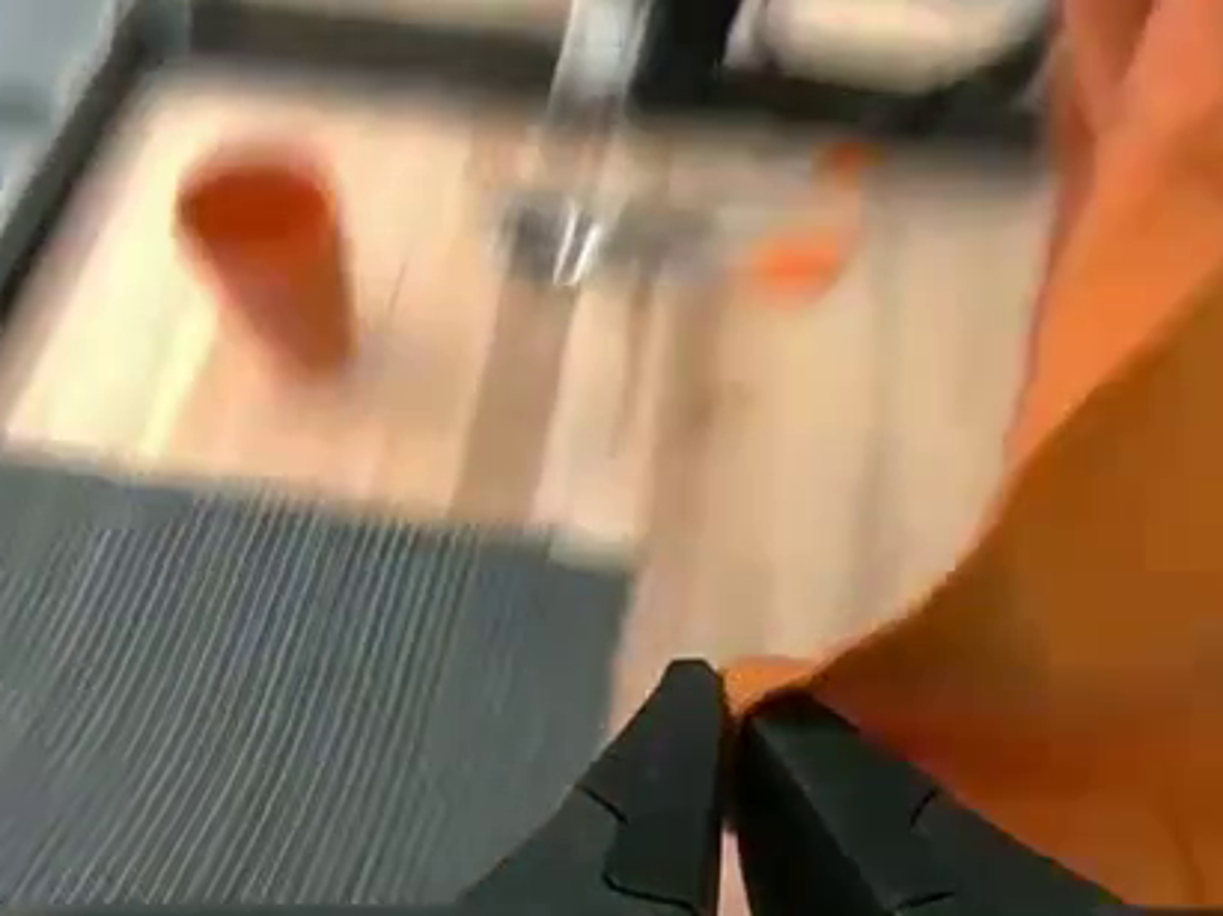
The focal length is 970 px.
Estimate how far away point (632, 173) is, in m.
0.608
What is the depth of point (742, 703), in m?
0.095
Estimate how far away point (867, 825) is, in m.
0.068
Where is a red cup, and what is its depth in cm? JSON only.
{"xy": [260, 227], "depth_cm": 48.8}
